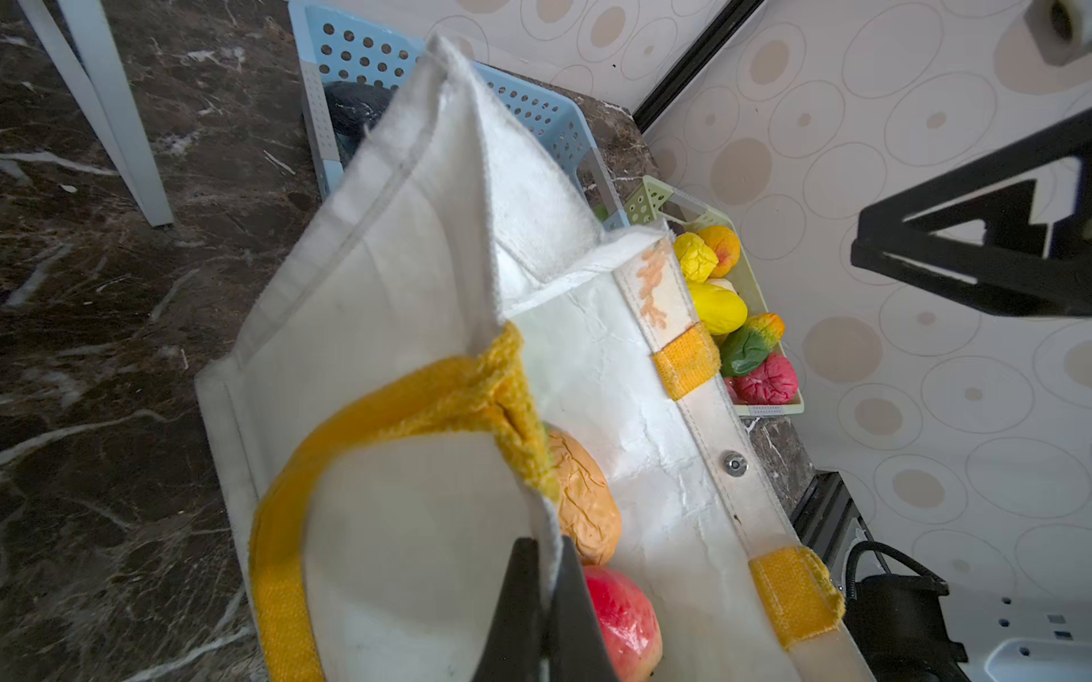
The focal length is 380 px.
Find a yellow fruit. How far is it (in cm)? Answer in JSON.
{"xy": [722, 308], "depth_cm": 44.9}
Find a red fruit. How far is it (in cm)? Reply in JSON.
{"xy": [627, 623], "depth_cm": 19.5}
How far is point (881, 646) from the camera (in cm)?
35.2
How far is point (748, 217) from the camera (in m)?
0.702
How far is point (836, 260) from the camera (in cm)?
61.9
